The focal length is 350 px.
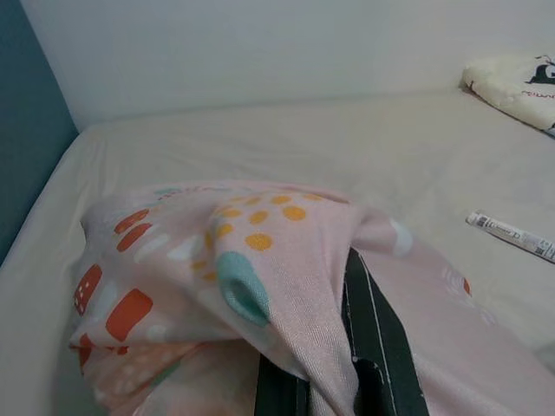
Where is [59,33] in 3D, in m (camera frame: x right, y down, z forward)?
(-0.531, -0.420, 0.840)

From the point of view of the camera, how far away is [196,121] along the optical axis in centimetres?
98.3

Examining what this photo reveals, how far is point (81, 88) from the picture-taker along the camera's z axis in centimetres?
91.6

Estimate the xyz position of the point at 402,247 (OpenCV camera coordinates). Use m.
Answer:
(0.053, 0.017, 0.154)

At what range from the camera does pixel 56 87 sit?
845 mm

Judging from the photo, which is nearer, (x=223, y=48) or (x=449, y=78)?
(x=223, y=48)

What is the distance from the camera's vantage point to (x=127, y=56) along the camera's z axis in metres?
0.899

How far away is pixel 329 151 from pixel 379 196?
0.659 feet

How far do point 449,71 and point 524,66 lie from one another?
9.50 inches

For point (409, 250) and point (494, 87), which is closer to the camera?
point (409, 250)

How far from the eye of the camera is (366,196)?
70.7cm

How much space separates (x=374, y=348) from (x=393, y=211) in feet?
2.041

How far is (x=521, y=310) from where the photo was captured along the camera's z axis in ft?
1.587

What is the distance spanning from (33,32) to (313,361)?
100.4 centimetres

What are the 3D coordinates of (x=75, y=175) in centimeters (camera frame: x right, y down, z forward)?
(-45.5, -7.3, 77.6)

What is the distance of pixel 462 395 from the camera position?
0.317 feet

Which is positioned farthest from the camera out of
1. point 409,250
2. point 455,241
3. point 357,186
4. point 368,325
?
point 357,186

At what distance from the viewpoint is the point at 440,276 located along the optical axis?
0.161m

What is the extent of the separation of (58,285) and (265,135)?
57.5 cm

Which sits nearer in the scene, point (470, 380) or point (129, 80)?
point (470, 380)

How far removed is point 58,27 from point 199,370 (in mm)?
1006

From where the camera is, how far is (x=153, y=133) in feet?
3.063

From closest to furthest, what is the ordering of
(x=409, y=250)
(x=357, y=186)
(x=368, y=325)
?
(x=368, y=325) → (x=409, y=250) → (x=357, y=186)
